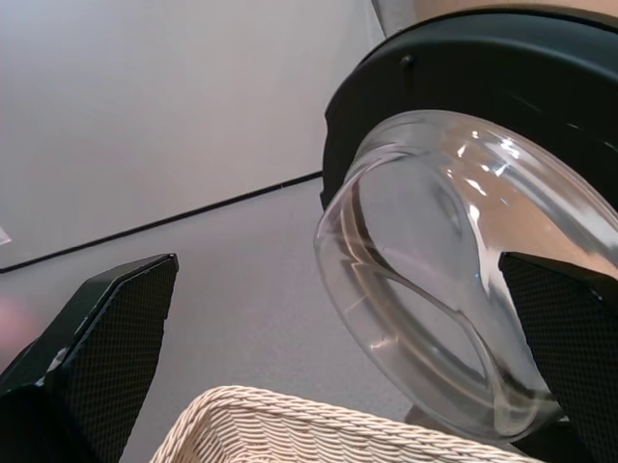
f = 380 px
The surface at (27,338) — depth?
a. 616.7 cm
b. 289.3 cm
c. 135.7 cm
c. 135.7 cm
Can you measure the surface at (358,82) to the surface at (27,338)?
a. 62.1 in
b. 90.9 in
a. 62.1 in
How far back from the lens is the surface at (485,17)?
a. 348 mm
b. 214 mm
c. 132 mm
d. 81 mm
b. 214 mm
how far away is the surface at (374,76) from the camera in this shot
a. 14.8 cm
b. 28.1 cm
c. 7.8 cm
b. 28.1 cm
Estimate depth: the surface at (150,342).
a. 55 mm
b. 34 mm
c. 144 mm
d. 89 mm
d. 89 mm
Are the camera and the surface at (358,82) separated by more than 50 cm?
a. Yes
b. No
b. No
